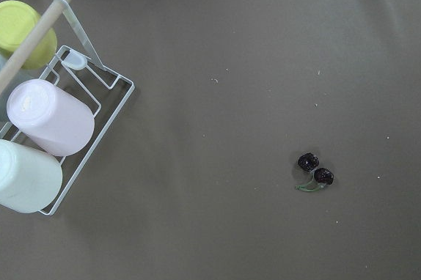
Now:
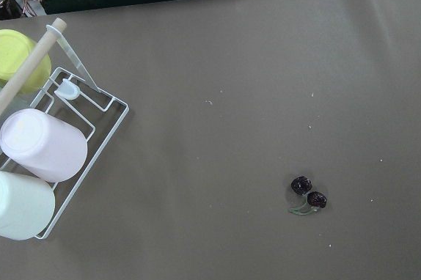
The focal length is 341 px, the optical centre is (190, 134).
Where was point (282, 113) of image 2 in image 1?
[288, 90]
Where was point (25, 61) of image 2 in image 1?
[32, 30]
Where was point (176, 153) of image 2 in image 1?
[182, 131]
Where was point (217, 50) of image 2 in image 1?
[222, 28]
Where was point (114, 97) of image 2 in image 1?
[119, 75]
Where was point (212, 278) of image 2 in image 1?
[219, 254]
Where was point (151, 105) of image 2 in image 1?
[156, 84]
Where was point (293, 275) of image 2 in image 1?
[299, 251]
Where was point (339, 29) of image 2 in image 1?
[346, 7]
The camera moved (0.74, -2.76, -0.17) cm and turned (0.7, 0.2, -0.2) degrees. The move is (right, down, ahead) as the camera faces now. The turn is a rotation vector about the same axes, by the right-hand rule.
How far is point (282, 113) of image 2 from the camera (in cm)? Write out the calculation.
Same point in image 1: (288, 90)
Lens distortion: small
Corrected for the turn = (288, 90) rotated by (-0.7, -0.2, 0.2) degrees = (287, 95)
Shift in y = 95 - 113 = -18 px
Pixels from centre = 95 - 134 = -39 px
Depth = (focal length * move down - pixels from centre * move ahead) / shift = (341 * (-2.76) - (-39) * (-0.17)) / (-18) = (-941.16 - 6.63) / (-18) = -947.79 / (-18) = 52.7 cm
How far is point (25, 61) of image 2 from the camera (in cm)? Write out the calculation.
Same point in image 1: (32, 30)
Lens distortion: small
Corrected for the turn = (32, 30) rotated by (-0.7, -0.2, 0.2) degrees = (31, 34)
Shift in y = 34 - 61 = -27 px
Pixels from centre = 34 - 134 = -100 px
Depth = (focal length * move down - pixels from centre * move ahead) / shift = (341 * (-2.76) - (-100) * (-0.17)) / (-27) = (-941.16 - 17) / (-27) = -958.16 / (-27) = 35.5 cm
